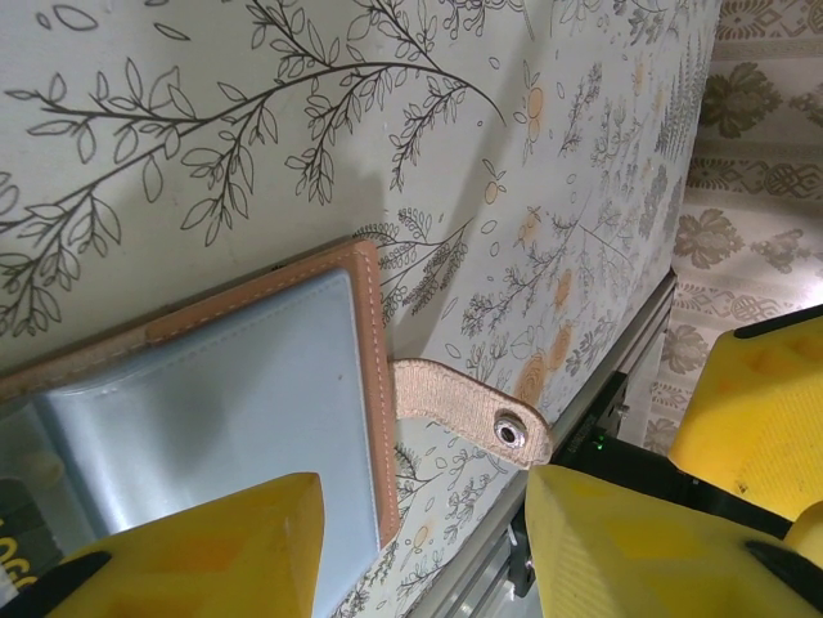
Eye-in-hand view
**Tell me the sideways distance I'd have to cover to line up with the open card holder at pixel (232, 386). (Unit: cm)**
3.7 to the left

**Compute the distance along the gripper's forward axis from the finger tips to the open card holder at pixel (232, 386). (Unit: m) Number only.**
0.010

